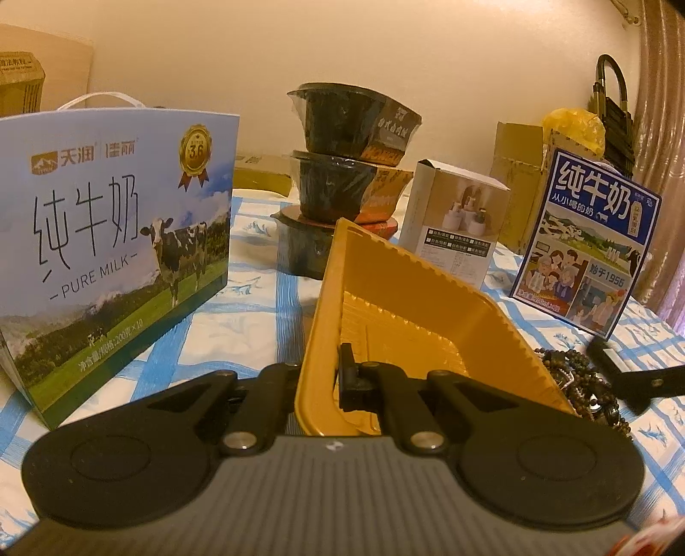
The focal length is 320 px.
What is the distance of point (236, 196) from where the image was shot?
717 millimetres

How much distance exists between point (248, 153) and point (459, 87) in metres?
0.907

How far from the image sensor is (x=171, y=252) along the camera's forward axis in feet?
0.842

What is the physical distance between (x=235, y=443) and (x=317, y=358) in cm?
6.4

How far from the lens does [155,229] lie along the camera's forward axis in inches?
8.99

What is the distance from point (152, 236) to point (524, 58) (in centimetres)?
166.3

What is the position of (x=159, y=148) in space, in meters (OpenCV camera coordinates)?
(-0.134, -0.094, 0.204)

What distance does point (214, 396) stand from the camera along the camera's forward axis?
0.076m

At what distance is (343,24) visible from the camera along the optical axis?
94.8 centimetres

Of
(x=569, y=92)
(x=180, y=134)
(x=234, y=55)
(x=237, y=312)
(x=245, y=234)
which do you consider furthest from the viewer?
(x=569, y=92)

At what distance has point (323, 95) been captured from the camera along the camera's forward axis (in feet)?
1.112

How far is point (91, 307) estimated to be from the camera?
174mm

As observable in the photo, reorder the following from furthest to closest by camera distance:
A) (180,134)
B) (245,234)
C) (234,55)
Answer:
(234,55) > (245,234) > (180,134)

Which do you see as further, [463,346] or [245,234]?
[245,234]

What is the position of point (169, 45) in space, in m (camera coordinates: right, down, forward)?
(-0.628, -0.860, 0.868)

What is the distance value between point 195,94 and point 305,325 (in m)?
1.085

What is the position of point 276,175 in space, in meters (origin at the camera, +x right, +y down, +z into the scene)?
(-0.158, -0.258, 0.833)

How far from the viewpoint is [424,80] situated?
108.5 cm

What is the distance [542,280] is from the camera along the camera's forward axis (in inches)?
18.73

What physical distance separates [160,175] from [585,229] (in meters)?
0.595

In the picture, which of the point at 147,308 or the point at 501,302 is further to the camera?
the point at 501,302

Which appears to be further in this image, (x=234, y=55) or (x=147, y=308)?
(x=234, y=55)

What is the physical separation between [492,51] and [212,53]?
1177 mm
